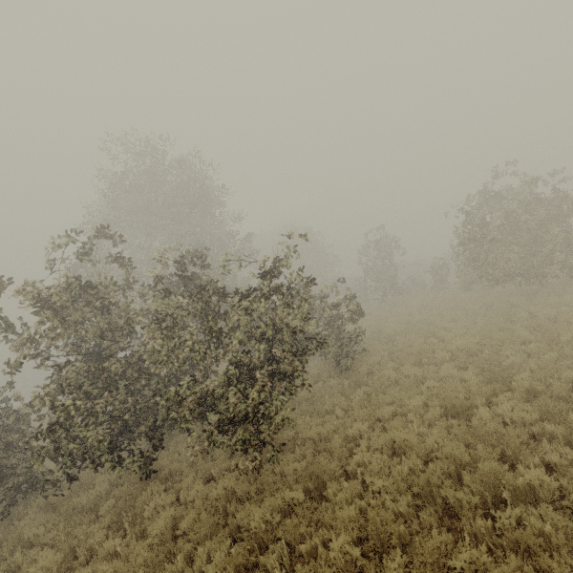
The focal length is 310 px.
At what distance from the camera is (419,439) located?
7172 millimetres

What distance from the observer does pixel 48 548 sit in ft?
23.9

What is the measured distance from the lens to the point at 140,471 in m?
8.36

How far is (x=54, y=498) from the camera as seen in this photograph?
30.4ft

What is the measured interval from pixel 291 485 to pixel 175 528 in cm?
284

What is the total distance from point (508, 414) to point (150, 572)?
770 centimetres

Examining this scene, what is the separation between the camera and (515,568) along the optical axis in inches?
156

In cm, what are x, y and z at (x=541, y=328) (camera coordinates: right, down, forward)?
(892, 146, 1089)

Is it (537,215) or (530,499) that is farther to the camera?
(537,215)

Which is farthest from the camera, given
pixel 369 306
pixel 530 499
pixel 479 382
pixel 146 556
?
pixel 369 306

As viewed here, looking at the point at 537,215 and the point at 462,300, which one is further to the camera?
the point at 462,300

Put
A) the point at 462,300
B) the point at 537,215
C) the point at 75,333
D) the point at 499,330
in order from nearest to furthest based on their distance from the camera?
the point at 75,333, the point at 499,330, the point at 537,215, the point at 462,300

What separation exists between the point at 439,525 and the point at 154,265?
22288 mm

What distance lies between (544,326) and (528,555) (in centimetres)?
939

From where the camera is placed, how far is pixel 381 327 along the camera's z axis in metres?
19.6

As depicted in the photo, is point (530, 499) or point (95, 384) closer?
point (530, 499)

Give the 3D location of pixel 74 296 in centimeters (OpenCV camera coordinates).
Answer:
(-570, 27, 811)

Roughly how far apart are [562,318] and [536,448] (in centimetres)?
817

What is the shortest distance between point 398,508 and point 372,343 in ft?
35.7

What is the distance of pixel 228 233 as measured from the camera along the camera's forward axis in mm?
25660

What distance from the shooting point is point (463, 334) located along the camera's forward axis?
13.6 m

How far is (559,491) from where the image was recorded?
511 centimetres

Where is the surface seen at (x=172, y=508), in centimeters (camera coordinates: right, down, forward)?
(-254, 492, 675)
